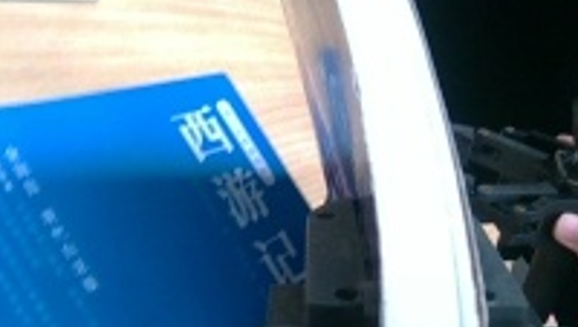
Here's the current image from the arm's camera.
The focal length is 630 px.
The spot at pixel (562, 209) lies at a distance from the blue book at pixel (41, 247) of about 0.261m.
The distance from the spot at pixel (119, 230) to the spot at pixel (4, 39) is 0.129m.
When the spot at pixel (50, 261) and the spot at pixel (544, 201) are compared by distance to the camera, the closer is the spot at pixel (50, 261).
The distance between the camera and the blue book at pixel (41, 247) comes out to 0.199m.
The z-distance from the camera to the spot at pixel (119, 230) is 0.222m.
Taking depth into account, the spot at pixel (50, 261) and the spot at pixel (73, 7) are 0.183m apart.
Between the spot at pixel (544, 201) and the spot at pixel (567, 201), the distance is 0.012m.
